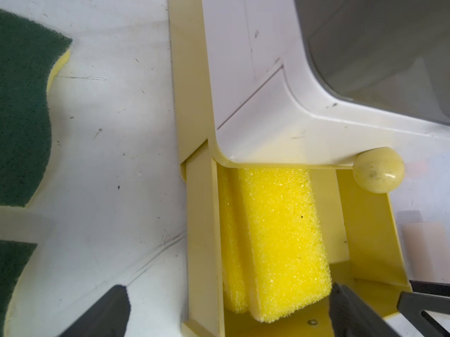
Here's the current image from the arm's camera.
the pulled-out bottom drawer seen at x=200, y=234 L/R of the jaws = left
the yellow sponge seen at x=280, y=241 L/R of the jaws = right
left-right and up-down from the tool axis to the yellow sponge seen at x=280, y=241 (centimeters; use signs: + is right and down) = 3.6, 4.2
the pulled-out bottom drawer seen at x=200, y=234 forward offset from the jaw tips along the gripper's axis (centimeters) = 6.6
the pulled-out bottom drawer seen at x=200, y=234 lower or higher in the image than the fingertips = higher
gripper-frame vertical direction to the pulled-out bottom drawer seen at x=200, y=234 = down
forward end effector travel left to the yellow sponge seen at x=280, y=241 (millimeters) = 72
